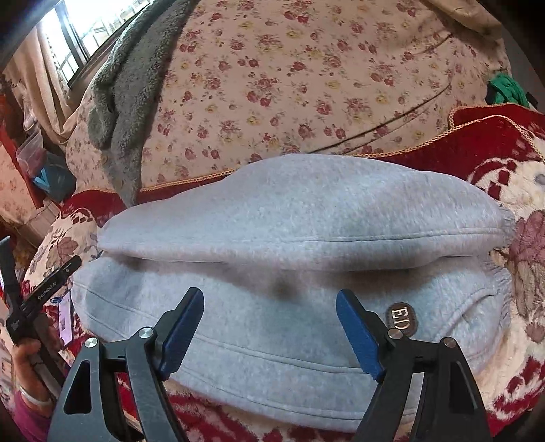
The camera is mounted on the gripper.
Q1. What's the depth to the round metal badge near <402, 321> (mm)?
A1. 136

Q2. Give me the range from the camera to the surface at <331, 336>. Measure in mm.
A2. 157

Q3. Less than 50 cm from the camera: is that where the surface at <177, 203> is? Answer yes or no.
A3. Yes.

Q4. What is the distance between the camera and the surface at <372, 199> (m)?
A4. 0.181

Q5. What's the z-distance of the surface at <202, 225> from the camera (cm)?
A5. 28.9

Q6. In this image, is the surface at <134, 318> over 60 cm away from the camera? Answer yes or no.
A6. No.

